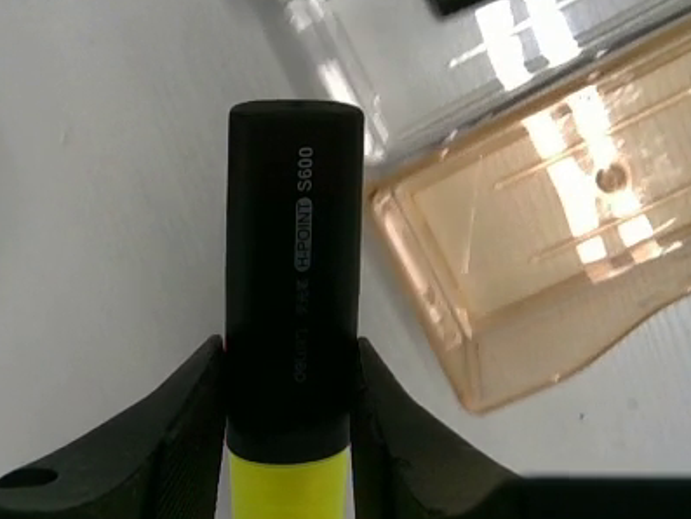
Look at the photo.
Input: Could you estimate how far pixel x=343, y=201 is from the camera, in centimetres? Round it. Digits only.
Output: 12
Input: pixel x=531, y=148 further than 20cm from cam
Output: yes
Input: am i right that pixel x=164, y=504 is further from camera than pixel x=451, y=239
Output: no
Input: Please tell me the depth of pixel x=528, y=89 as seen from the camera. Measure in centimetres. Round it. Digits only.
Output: 26
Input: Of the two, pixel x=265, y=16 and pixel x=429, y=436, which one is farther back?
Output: pixel x=265, y=16
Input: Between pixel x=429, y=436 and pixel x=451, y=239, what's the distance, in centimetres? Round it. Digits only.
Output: 18
